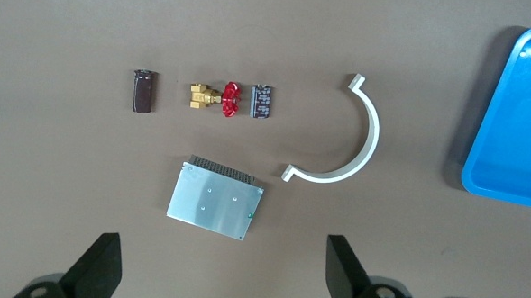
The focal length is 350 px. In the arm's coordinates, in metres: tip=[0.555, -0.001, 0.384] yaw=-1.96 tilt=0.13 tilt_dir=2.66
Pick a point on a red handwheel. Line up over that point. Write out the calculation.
Red handwheel: at (231, 97)
Spot straight below the gripper: (241, 107)
Error right in the image ≈ -0.013 m
Error up in the image ≈ 0.022 m
Image right, in the arm's axes = (cos(yaw), sin(yaw)) = (cos(-1.96), sin(-1.96)) = (-0.379, -0.925)
Image up, in the arm's axes = (-sin(yaw), cos(yaw)) = (0.925, -0.379)
Move = error right × image right + error up × image up = -0.013 × (-0.379, -0.925) + 0.022 × (0.925, -0.379) = (0.025, 0.004) m
Goal = tip + move = (0.555, -0.001) + (0.025, 0.004) = (0.580, 0.003) m
Distance to move = √(0.025² + 0.004²) = 0.025 m
Lined up before the move (within 0.02 m)? 0.025 ≥ 0.02, so no
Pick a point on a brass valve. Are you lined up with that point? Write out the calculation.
Brass valve: at (203, 95)
Spot straight below the gripper: (241, 107)
Error right in the image ≈ -0.056 m
Error up in the image ≈ 0.023 m
Image right, in the arm's axes = (cos(yaw), sin(yaw)) = (cos(-1.96), sin(-1.96)) = (-0.379, -0.925)
Image up, in the arm's axes = (-sin(yaw), cos(yaw)) = (0.925, -0.379)
Move = error right × image right + error up × image up = -0.056 × (-0.379, -0.925) + 0.023 × (0.925, -0.379) = (0.042, 0.043) m
Goal = tip + move = (0.555, -0.001) + (0.042, 0.043) = (0.597, 0.042) m
Distance to move = √(0.042² + 0.043²) = 0.060 m
Lined up (within 0.02 m)? 0.060 ≥ 0.02, so no
